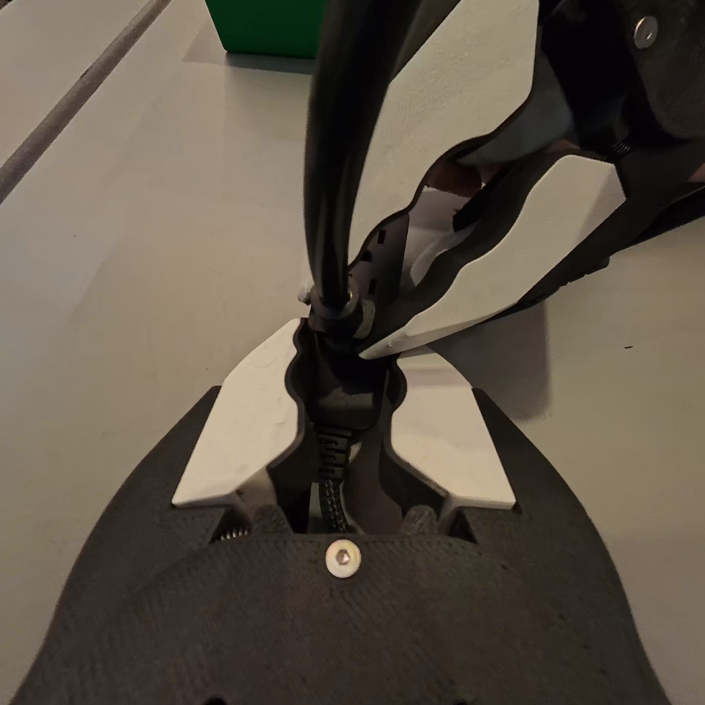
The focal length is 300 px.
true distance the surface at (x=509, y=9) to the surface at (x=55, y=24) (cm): 49.3
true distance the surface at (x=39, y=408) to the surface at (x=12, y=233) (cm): 13.6
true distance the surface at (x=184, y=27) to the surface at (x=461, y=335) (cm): 41.8
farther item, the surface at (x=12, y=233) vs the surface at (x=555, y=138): surface at (x=12, y=233)
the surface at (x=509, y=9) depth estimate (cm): 6.7
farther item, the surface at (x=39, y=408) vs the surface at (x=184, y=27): surface at (x=184, y=27)
